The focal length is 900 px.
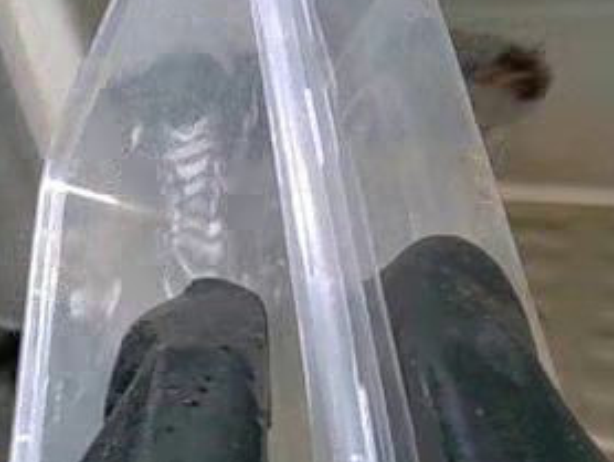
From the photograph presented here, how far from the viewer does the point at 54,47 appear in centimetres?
36.3

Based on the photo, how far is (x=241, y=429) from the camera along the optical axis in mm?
67

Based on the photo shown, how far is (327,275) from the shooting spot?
84 mm

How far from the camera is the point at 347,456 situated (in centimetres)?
7.2

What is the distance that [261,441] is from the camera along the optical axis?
0.225ft

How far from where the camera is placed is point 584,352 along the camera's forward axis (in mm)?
519

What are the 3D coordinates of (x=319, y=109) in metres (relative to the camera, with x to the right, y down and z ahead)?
(0.001, -0.013, 0.099)

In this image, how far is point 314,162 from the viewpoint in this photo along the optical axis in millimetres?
94

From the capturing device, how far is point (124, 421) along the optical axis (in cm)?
6.9

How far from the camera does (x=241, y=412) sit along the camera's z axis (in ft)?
0.227
